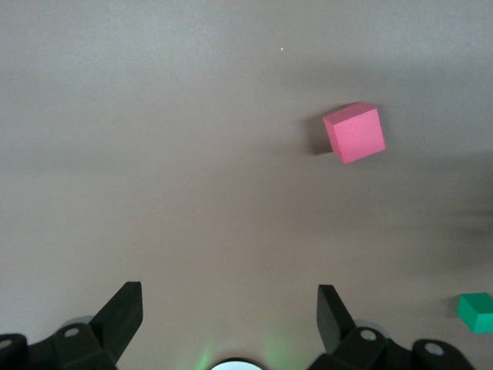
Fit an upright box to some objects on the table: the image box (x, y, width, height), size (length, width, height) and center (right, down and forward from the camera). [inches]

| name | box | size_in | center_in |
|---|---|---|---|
| pink cube | [324, 103, 61, 60] | [2.6, 2.5, 2.3] | [5.9, -3.1, 16.8] |

